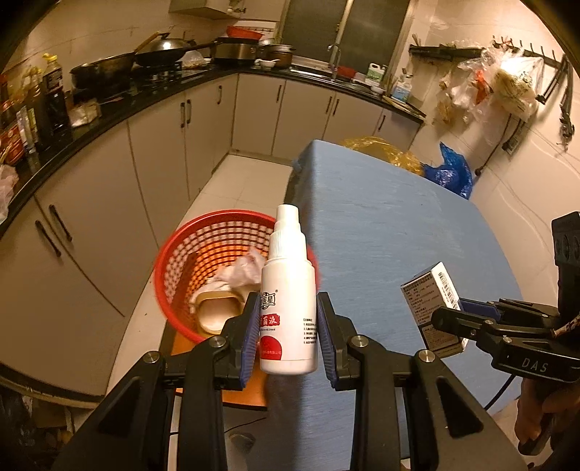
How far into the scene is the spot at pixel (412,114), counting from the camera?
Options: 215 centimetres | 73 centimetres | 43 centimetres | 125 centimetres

125 centimetres

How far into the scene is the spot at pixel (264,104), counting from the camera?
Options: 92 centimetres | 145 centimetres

145 centimetres

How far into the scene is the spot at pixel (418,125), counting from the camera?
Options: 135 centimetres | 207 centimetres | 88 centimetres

135 centimetres

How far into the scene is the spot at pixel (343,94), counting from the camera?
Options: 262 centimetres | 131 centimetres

131 centimetres

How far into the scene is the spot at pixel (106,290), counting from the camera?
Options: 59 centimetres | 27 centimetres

59 centimetres

